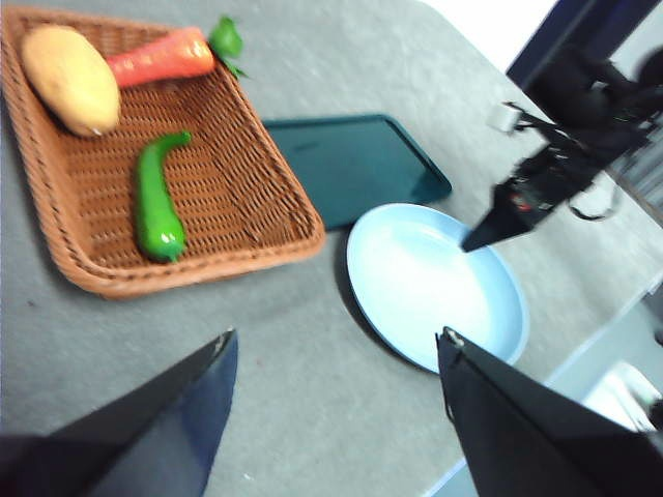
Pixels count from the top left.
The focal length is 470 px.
<question>Say the depth of the wicker basket at pixel (186, 264).</question>
<answer>12.0 inches</answer>
<question>Measure the sideways offset of the glossy dark green pepper at pixel (159, 202) from the jaws.</question>
<answer>Left 5.3 inches</answer>
<question>How much more forward travel do the fingers need to be level with the glossy dark green pepper at pixel (159, 202)?</question>
<answer>9.0 inches</answer>
<question>how far to the plate at pixel (424, 286) from the fingertips</question>
<answer>14.7 inches</answer>
<question>Would you say the wicker basket at pixel (186, 264) is left or right of the gripper?</question>
<answer>Left</answer>
